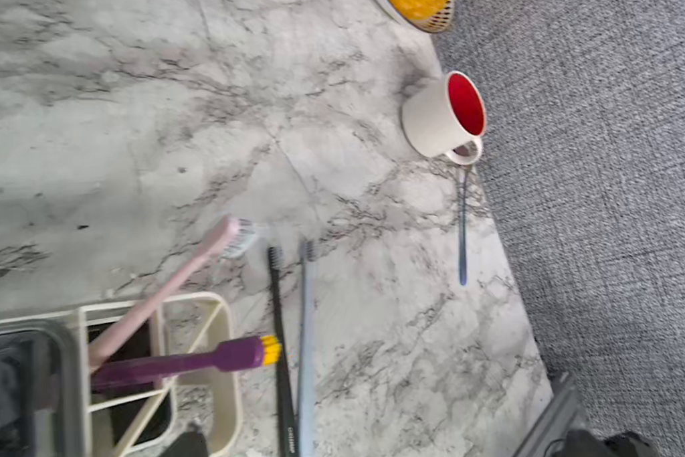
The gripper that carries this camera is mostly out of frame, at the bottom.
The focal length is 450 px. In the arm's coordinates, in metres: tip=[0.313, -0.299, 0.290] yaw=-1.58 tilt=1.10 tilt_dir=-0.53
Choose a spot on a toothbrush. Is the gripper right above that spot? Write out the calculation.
Toothbrush: pixel (244, 352)
Going straight down, the gripper lands at: (115, 429)
Offset right in the image ≈ 0.020 m
Offset up in the image ≈ 0.027 m
Image right, in the arm's axes = (cos(yaw), sin(yaw)) = (cos(-1.58), sin(-1.58)) = (-0.009, -1.000)
Image up, in the arm's axes = (-sin(yaw), cos(yaw)) = (1.000, -0.009)
Move = offset right * image right + offset up * image up = 0.020 * (-0.009, -1.000) + 0.027 * (1.000, -0.009) = (0.027, -0.020) m
Goal = tip + move = (0.313, -0.299) + (0.027, -0.020) = (0.340, -0.319) m
Length of the move = sqrt(0.027^2 + (-0.020)^2) = 0.034 m
Lined up (within 0.02 m)? 0.034 >= 0.02, so no
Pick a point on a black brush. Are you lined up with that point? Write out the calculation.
Black brush: pixel (289, 450)
Going straight down, the gripper lands at: (115, 429)
Offset right in the image ≈ 0.161 m
Offset up in the image ≈ -0.022 m
Image right, in the arm's axes = (cos(yaw), sin(yaw)) = (cos(-1.58), sin(-1.58)) = (-0.009, -1.000)
Image up, in the arm's axes = (-sin(yaw), cos(yaw)) = (1.000, -0.009)
Move = offset right * image right + offset up * image up = 0.161 * (-0.009, -1.000) + (-0.022) * (1.000, -0.009) = (-0.023, -0.161) m
Goal = tip + move = (0.313, -0.299) + (-0.023, -0.161) = (0.290, -0.460) m
Length of the move = sqrt((-0.023)^2 + (-0.161)^2) = 0.163 m
Lined up (within 0.02 m)? 0.163 >= 0.02, so no
